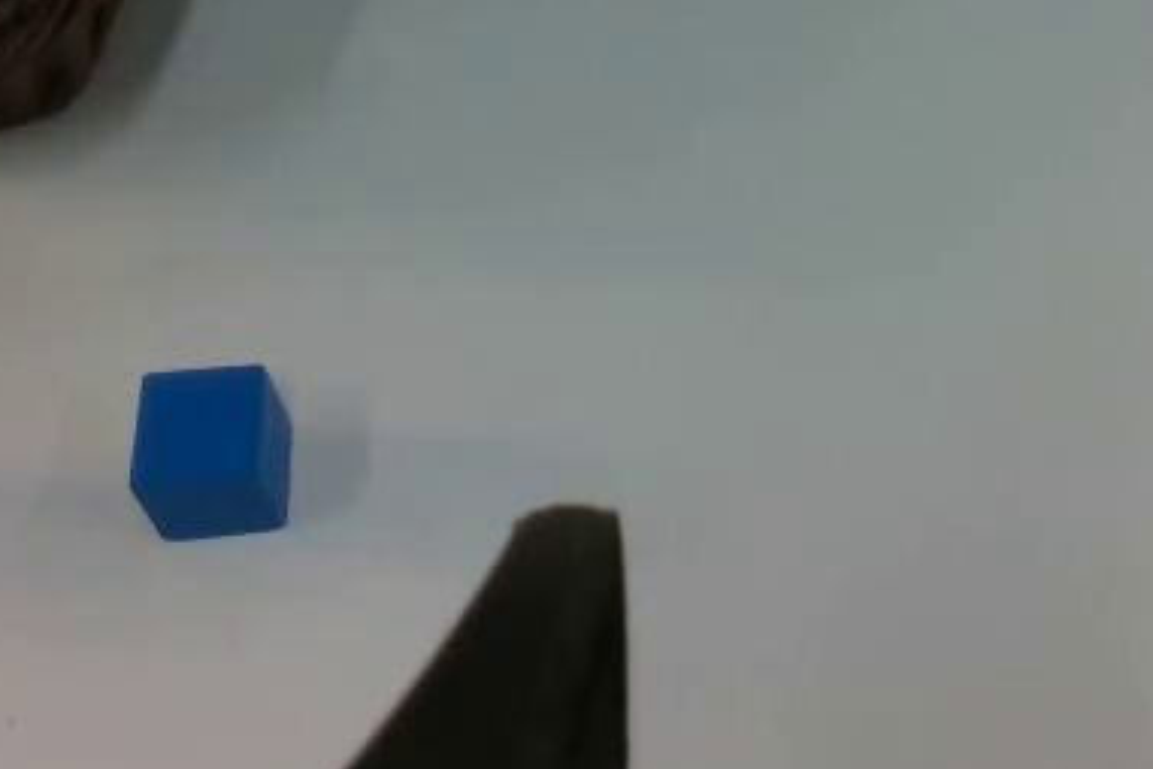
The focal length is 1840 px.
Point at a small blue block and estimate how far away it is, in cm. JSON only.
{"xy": [210, 449], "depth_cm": 41.6}
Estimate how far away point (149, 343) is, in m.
0.47
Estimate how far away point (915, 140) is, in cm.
50.2
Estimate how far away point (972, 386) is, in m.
0.45
